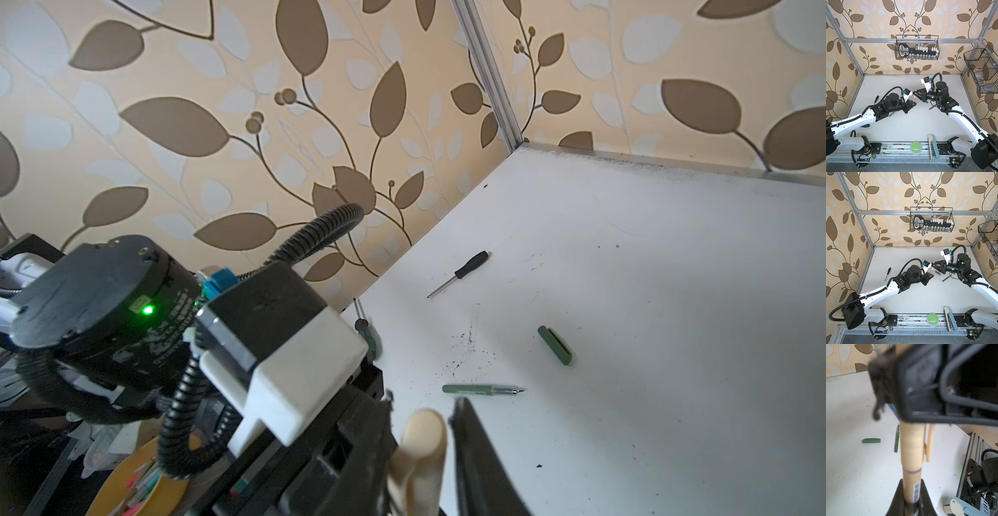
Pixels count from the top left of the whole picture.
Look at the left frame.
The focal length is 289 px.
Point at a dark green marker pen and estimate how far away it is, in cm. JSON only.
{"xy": [482, 389], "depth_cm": 40.5}
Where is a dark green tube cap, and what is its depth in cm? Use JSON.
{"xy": [554, 344], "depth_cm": 38.8}
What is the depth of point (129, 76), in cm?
48.8
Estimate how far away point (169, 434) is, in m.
0.12
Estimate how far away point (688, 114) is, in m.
0.45
